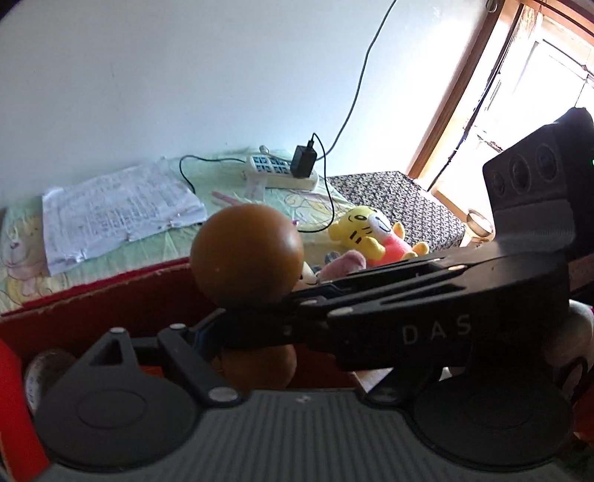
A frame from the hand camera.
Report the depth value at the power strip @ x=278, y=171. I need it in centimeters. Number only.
60.6
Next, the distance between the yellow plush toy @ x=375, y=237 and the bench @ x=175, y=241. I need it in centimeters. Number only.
33.5
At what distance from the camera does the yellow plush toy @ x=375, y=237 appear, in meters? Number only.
0.468
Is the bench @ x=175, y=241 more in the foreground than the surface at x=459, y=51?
yes
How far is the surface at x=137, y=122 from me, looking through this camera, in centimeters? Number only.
44.4
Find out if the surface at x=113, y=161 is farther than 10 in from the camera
yes
